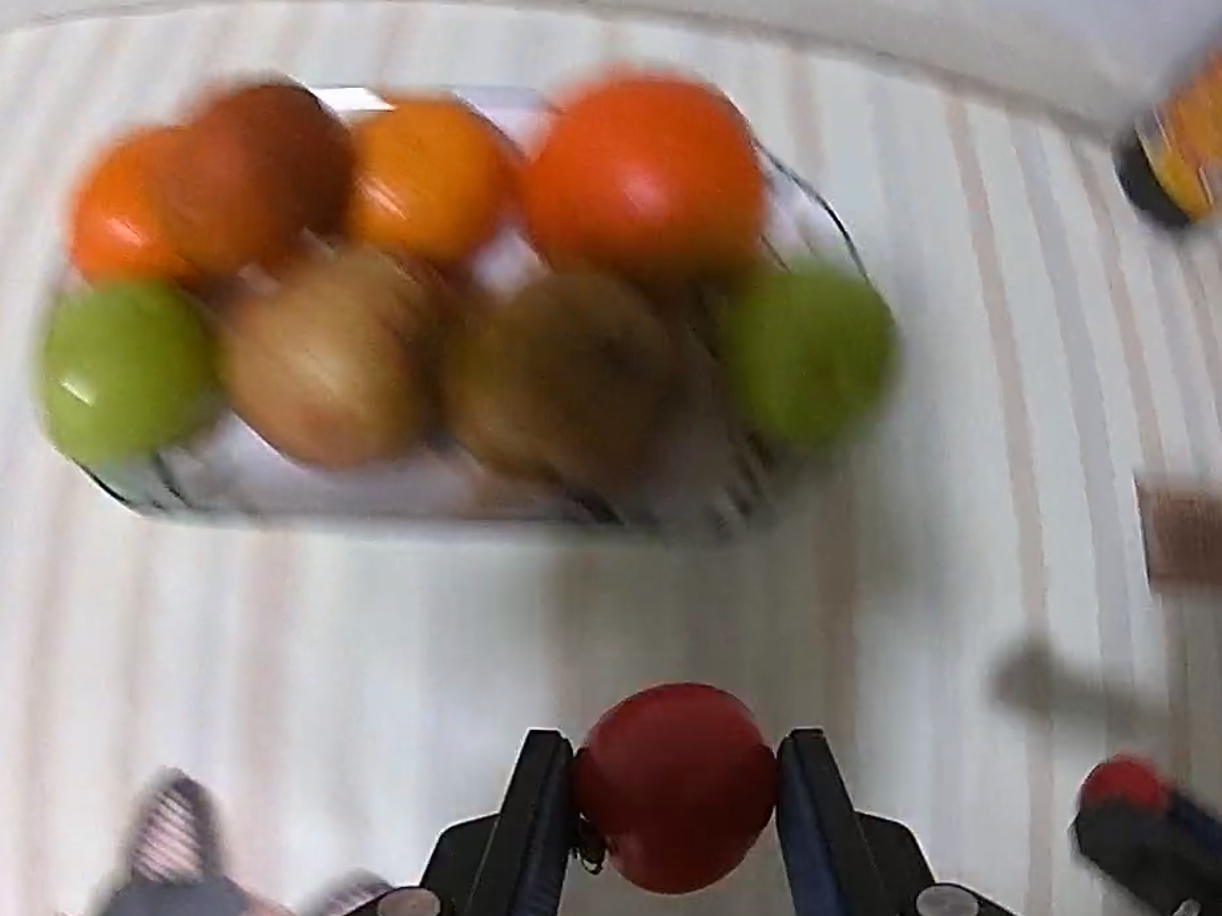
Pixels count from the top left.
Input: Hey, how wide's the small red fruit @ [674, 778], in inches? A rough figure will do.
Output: 1 in
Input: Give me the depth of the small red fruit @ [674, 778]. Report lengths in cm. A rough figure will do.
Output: 11 cm
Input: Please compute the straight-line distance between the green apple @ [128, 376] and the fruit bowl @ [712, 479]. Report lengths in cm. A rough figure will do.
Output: 17 cm
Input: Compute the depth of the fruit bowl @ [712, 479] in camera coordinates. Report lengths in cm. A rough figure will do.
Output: 25 cm
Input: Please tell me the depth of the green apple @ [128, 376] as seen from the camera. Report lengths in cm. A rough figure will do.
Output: 17 cm
